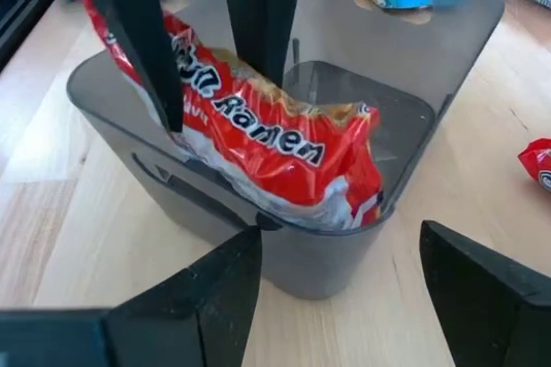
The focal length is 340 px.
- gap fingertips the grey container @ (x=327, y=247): 0.011 metres
